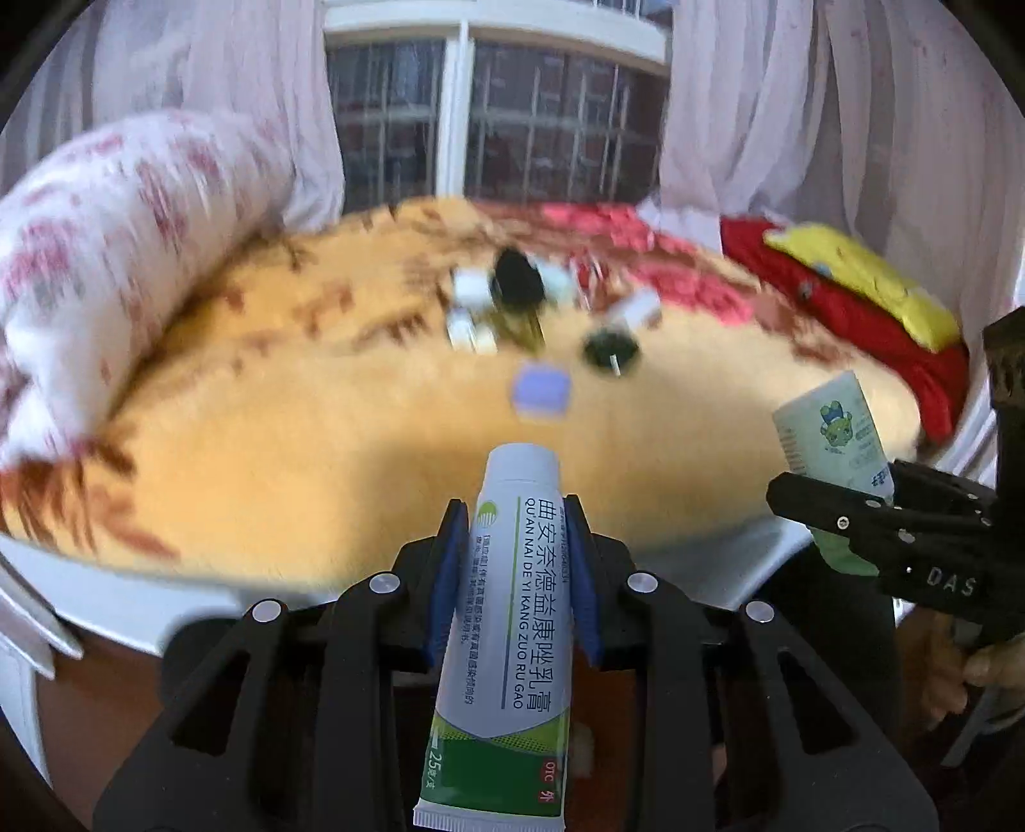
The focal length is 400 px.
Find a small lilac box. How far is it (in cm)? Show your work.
Position in the image: (541, 386)
Opposite edges: (512, 387), (570, 394)
Apparent size = sqrt((570 - 512)**2 + (394 - 387)**2) = 58 px
Real size ~ 3.3 cm
Distance = focal length * real size / apparent size = 400 * 3.3 / 58 = 22.8 cm
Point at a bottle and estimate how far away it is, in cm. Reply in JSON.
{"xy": [833, 435], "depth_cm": 11.8}
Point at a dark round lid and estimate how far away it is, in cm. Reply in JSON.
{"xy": [608, 349], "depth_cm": 26.1}
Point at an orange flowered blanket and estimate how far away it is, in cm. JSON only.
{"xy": [321, 409], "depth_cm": 21.6}
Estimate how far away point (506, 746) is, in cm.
6.2
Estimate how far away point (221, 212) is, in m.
0.323
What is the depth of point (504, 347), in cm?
30.1
